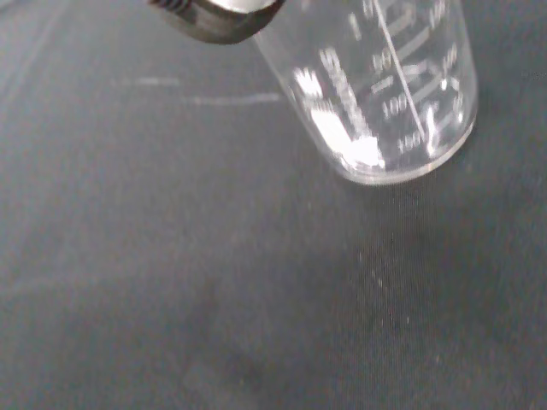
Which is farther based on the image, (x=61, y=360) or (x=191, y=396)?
(x=61, y=360)

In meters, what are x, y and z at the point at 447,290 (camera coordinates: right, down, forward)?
(0.055, 0.027, 0.168)

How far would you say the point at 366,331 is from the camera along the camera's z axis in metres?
0.173

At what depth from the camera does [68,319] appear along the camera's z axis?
0.798ft

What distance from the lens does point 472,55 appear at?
215mm

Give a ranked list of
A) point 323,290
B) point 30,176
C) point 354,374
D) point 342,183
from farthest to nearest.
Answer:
point 30,176
point 342,183
point 323,290
point 354,374

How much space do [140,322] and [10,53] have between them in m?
0.361

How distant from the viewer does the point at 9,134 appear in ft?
1.248

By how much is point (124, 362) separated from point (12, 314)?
8.7 cm

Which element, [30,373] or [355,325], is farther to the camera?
[30,373]

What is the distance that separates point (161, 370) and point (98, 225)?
0.329ft

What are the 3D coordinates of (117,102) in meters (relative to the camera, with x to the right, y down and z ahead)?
(-0.101, -0.066, 0.335)

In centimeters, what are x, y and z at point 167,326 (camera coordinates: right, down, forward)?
(-4.4, 4.9, 21.4)

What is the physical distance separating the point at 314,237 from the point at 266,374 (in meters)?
0.054

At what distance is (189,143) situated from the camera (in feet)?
0.902

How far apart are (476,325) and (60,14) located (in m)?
0.451

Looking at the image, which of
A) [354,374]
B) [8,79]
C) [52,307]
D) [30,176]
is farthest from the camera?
[8,79]

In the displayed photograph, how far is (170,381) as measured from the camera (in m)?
0.198

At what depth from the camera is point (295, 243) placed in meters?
0.207

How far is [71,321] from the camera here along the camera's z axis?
24.1 centimetres

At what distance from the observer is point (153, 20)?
37.5 cm
